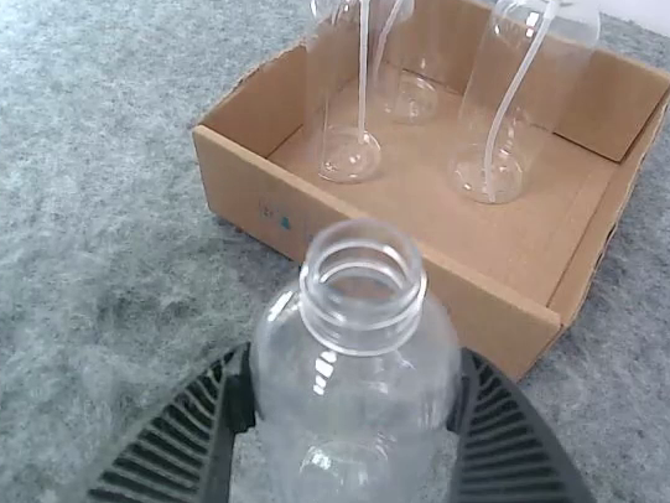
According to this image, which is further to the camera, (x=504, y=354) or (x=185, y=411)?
(x=504, y=354)

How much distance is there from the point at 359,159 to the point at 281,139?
0.043 m

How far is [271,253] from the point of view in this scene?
258 millimetres

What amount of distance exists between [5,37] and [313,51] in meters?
0.223

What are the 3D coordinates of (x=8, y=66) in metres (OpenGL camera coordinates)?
(-0.191, 0.108, -0.326)

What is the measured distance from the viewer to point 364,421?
4.46 inches

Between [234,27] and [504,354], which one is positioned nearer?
[504,354]

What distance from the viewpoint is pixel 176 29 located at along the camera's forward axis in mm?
356

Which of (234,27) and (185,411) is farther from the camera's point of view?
(234,27)

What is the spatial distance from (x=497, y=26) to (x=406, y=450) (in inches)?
6.96

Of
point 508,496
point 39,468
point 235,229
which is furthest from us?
point 235,229

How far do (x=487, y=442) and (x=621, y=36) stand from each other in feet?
1.247

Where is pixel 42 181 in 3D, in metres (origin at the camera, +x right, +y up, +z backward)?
(-0.144, 0.035, -0.276)

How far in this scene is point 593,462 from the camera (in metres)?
0.215

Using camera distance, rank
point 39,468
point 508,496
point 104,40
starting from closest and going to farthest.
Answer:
point 508,496
point 39,468
point 104,40

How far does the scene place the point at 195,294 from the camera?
9.58 inches

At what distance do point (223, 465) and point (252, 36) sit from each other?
0.313 meters

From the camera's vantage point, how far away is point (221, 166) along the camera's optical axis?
22.9 cm

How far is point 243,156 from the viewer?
216 millimetres

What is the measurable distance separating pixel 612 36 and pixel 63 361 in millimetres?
390

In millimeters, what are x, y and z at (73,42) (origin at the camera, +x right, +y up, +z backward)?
(-160, 128, -343)

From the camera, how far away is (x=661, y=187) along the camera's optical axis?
0.304m

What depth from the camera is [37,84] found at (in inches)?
12.51
